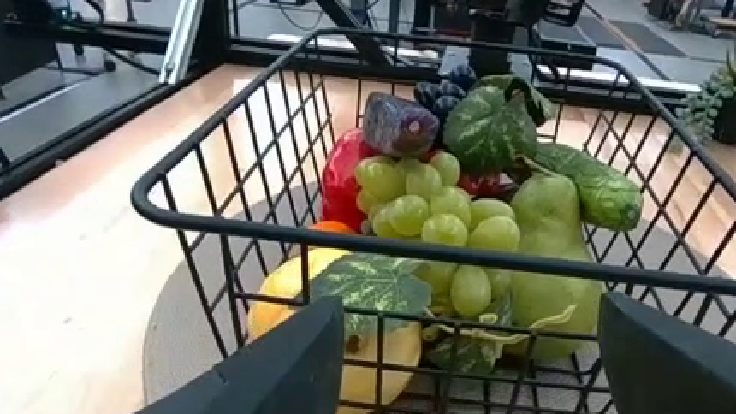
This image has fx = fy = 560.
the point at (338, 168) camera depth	34.8 cm.
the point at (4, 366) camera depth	28.4 cm.
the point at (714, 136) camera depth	60.9 cm.
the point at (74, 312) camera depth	32.1 cm.
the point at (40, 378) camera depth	27.8 cm.
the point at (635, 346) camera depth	8.8 cm.
